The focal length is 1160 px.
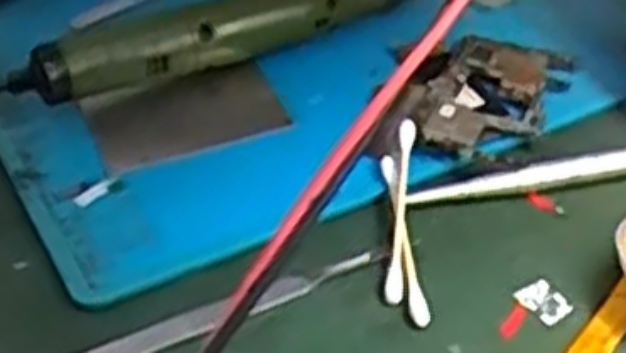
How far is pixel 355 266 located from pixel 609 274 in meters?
0.08

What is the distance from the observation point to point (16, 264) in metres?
0.37

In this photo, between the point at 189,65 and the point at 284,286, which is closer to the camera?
the point at 284,286

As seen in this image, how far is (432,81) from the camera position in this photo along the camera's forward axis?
41.4 cm

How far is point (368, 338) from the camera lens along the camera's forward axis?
0.34 meters

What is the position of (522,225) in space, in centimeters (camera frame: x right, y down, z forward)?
(6.7, 1.6, 37.1)

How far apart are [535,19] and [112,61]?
165mm

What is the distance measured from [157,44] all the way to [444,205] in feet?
0.39

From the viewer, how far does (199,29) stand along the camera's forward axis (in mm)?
417

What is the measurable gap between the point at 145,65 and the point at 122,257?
0.262 feet

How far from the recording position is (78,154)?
406mm

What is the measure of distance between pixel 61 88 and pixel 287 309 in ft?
0.39

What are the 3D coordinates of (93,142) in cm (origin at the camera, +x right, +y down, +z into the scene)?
(-7.8, -1.2, 41.7)

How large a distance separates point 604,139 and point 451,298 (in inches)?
3.67

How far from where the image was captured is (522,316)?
33.9cm

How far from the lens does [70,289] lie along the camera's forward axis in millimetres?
353

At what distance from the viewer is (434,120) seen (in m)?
0.40

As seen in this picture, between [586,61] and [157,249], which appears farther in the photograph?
[586,61]

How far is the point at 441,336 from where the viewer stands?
1.101 ft

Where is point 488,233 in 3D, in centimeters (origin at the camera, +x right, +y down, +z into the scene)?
(5.6, 1.8, 36.8)

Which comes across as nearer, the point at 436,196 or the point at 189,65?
the point at 436,196
